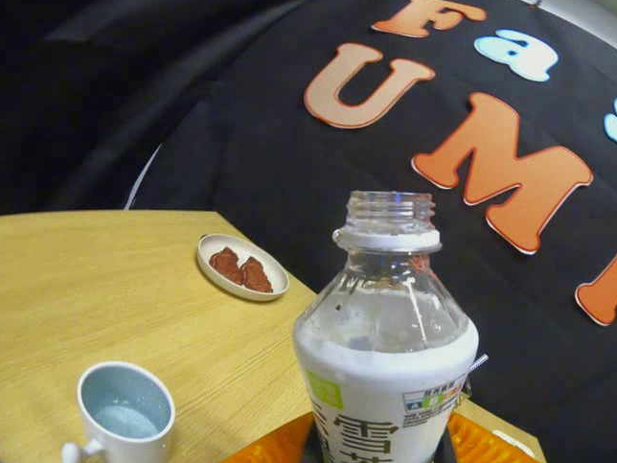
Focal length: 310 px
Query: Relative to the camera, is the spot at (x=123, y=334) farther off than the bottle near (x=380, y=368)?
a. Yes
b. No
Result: a.
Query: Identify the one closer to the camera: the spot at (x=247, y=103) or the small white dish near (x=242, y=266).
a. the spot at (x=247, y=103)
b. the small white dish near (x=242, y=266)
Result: b.
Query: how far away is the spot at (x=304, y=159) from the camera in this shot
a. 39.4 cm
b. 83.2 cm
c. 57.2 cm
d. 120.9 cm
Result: b.
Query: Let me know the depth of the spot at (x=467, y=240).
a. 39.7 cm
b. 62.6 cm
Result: b.
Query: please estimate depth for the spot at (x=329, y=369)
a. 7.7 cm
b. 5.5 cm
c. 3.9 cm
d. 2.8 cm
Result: a.
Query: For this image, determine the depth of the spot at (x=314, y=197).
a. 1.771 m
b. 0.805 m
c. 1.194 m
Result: b.
